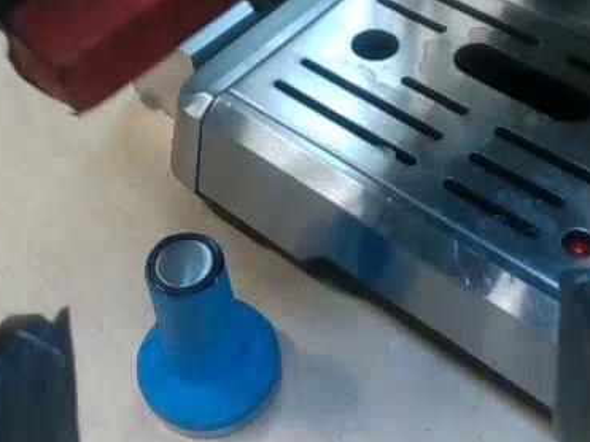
Find the true width of the blue tamper.
approx. 4.5 cm

In this picture, how far from the camera is the blue tamper?
approx. 31.6 cm

